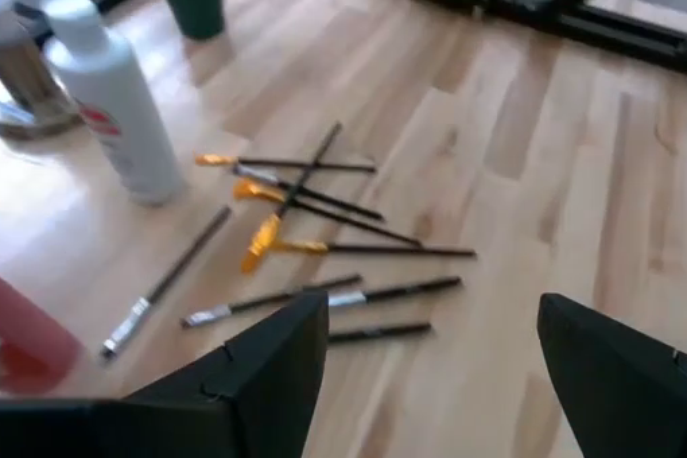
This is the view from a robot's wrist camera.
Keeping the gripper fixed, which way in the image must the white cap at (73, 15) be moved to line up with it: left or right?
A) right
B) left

A)

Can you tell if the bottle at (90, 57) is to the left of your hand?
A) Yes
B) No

A)

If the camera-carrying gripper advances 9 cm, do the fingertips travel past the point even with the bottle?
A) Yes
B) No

B)

